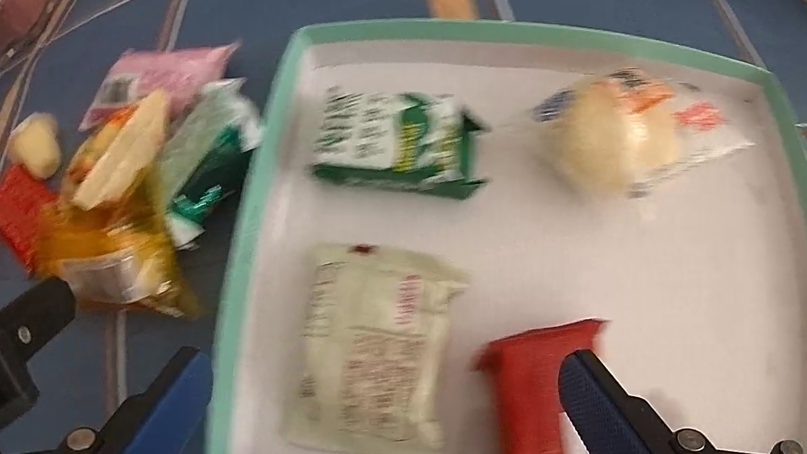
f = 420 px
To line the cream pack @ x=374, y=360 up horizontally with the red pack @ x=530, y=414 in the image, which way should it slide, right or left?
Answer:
right
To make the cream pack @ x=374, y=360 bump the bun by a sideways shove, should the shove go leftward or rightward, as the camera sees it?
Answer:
rightward
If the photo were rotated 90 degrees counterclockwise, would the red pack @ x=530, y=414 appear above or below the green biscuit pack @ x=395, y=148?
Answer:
above
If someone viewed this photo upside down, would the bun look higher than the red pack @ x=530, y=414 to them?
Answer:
no
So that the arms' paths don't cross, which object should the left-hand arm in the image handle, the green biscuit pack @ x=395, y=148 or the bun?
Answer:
the green biscuit pack
